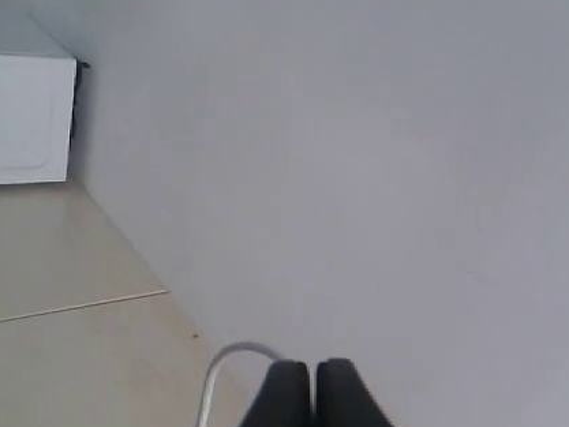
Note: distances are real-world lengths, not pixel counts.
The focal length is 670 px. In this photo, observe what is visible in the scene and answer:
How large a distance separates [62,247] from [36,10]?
0.631 meters

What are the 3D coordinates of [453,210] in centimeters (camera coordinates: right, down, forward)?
(15.8, -0.3, 62.6)

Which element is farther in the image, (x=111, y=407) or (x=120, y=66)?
(x=120, y=66)

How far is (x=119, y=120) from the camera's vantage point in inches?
47.53

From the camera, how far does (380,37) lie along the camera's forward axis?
0.683 meters

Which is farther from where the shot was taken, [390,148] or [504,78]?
[390,148]

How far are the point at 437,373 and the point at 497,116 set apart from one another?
10.04 inches

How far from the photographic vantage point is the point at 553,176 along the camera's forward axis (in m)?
0.543

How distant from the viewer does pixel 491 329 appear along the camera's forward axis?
60.2 centimetres

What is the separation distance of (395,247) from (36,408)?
48.7 cm

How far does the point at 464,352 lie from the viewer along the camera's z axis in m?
0.629

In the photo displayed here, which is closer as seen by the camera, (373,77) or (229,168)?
(373,77)

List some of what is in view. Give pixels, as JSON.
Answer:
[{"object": "cable", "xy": [201, 420]}]

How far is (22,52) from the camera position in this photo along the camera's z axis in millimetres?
1231

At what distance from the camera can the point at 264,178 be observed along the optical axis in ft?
2.852

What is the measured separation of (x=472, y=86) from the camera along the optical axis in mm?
598

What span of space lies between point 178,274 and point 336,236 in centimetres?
40.3

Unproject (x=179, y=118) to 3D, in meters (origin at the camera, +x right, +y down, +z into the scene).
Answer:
(-0.160, -0.146, 1.034)
